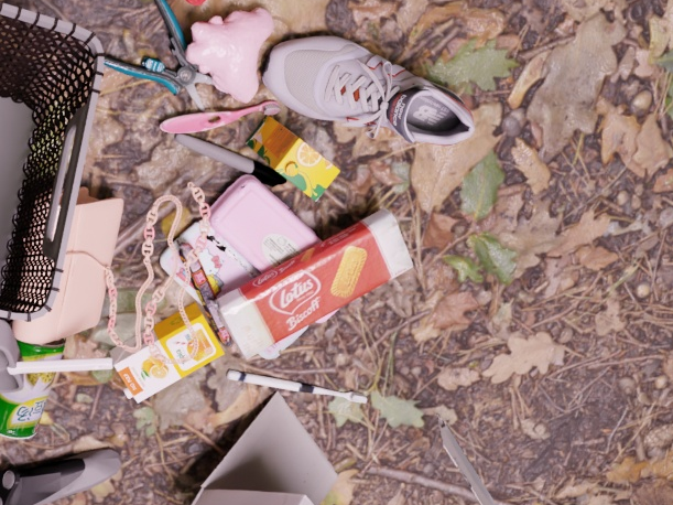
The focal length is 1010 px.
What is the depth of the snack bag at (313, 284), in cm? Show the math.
Edge pixels: (225, 334), (401, 234)
Real span ~ 22.7 cm
Span in pixels = sqrt((401 - 225)**2 + (334 - 234)**2) = 202 px
Depth = focal length * real span / span in pixels = 1010 * 22.7 / 202 = 113.5 cm
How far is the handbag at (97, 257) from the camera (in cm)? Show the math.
Edge pixels: (13, 335), (178, 198)
Real span ~ 22.0 cm
Span in pixels = sqrt((178 - 13)**2 + (335 - 198)**2) = 214 px
Depth = focal length * real span / span in pixels = 1010 * 22.0 / 214 = 103.8 cm
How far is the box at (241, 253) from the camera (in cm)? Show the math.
Edge pixels: (190, 224), (305, 330)
Real span ~ 17.9 cm
Span in pixels = sqrt((305 - 190)**2 + (330 - 224)**2) = 156 px
Depth = focal length * real span / span in pixels = 1010 * 17.9 / 156 = 115.9 cm
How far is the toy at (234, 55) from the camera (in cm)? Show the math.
Edge pixels: (240, 10), (240, 102)
Real span ~ 9.5 cm
Span in pixels = 102 - 10 = 92 px
Depth = focal length * real span / span in pixels = 1010 * 9.5 / 92 = 104.3 cm
